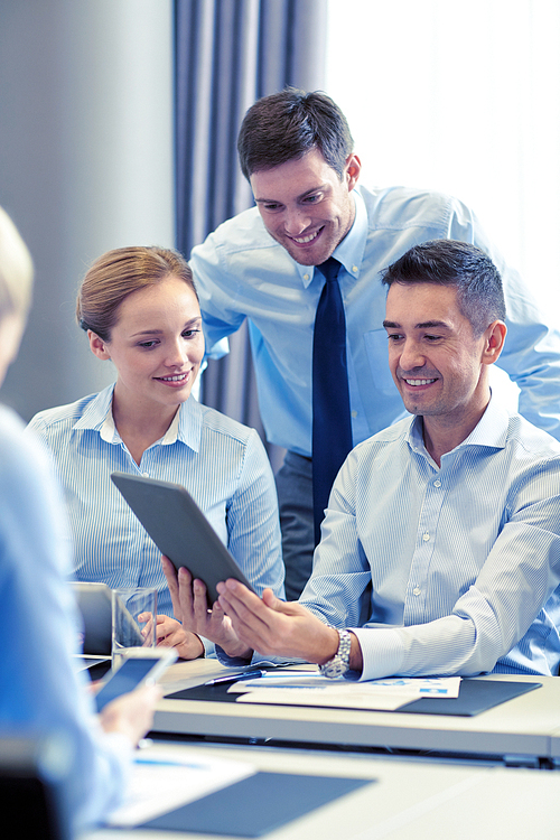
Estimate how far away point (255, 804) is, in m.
1.792
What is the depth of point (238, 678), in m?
2.456
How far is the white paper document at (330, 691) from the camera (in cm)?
237.6
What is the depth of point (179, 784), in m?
1.923
